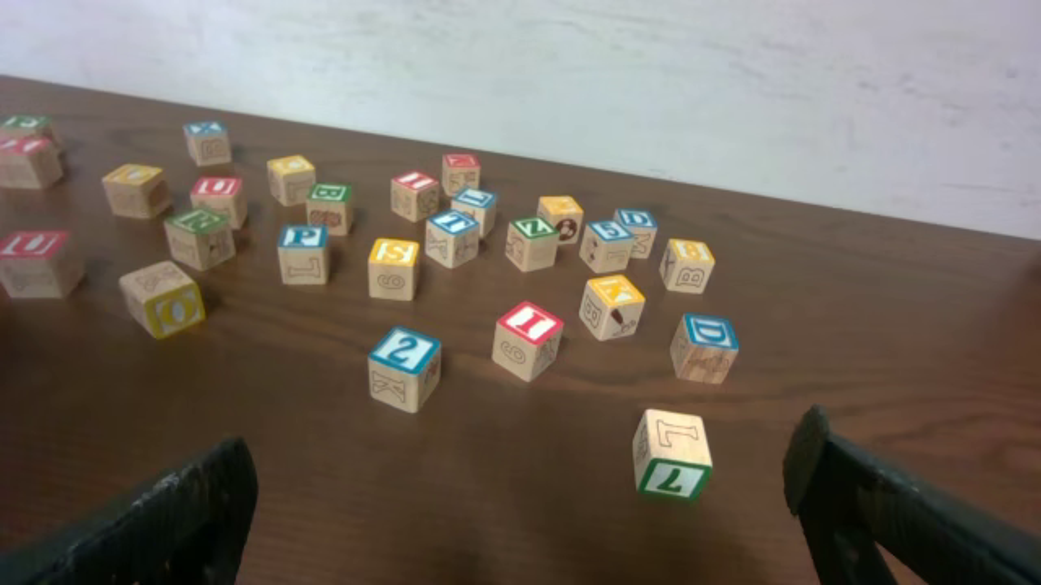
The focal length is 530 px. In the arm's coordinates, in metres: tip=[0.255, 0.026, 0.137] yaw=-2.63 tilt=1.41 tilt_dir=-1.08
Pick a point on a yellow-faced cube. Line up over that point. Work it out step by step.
Yellow-faced cube: pixel (396, 252)
Going straight down, the gripper lands: below the picture
Offset right in the picture ~ -0.071 m
Offset up in the picture ~ 0.249 m
Picture right, in the arm's axes = (cos(yaw), sin(yaw)) = (cos(-2.63), sin(-2.63)) = (-0.872, -0.490)
Picture up, in the arm's axes = (-sin(yaw), cos(yaw)) = (0.490, -0.872)
Move = offset right * picture right + offset up * picture up = -0.071 * (-0.872, -0.490) + 0.249 * (0.490, -0.872) = (0.184, -0.182) m
Goal = tip + move = (0.255, 0.026) + (0.184, -0.182) = (0.439, -0.156) m
Length of the move = sqrt(0.184**2 + (-0.182)**2) = 0.259 m
Already lined up (within 0.02 m)? 0.259 >= 0.02, so no
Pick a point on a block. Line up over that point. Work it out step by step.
Block: pixel (407, 355)
Going straight down, the gripper lands: below the picture
Offset right in the picture ~ -0.047 m
Offset up in the picture ~ 0.153 m
Picture right, in the arm's axes = (cos(yaw), sin(yaw)) = (cos(-2.63), sin(-2.63)) = (-0.872, -0.490)
Picture up, in the arm's axes = (-sin(yaw), cos(yaw)) = (0.490, -0.872)
Move = offset right * picture right + offset up * picture up = -0.047 * (-0.872, -0.490) + 0.153 * (0.490, -0.872) = (0.116, -0.110) m
Goal = tip + move = (0.255, 0.026) + (0.116, -0.110) = (0.371, -0.084) m
Length of the move = sqrt(0.116**2 + (-0.110)**2) = 0.160 m
Already lined up (within 0.02 m)? 0.160 >= 0.02, so no
